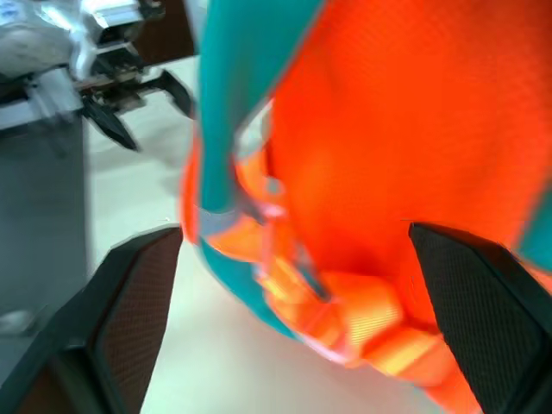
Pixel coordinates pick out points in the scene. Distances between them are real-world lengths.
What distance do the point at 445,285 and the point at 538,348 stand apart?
2.8 centimetres

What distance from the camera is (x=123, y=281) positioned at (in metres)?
0.07

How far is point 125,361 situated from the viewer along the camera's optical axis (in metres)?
0.06

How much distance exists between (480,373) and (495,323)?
1.2 cm

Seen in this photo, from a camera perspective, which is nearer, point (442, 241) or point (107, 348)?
point (107, 348)

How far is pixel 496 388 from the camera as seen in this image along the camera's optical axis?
0.07m

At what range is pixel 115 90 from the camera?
1.101 feet

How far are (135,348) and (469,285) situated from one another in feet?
0.24

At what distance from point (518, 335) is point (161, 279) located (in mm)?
76

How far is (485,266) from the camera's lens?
70 mm

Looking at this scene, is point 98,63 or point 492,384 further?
point 98,63

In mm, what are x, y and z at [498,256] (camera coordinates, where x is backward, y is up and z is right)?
(-72, -11, 49)

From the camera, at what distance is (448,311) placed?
0.08 m

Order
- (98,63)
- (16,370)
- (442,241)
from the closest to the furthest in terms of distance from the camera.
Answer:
(16,370), (442,241), (98,63)

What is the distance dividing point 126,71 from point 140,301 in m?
0.32

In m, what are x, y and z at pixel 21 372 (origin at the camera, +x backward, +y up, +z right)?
(-0.054, -0.026, -0.040)

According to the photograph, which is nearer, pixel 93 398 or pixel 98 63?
pixel 93 398

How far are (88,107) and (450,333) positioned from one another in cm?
35.8

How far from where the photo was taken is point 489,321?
0.224ft

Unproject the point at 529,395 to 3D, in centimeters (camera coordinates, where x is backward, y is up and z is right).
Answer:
(-6.1, -3.4, 4.7)

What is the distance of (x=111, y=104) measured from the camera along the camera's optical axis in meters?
0.34

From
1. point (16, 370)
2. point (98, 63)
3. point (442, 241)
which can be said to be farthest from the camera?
point (98, 63)

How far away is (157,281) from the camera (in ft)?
0.27
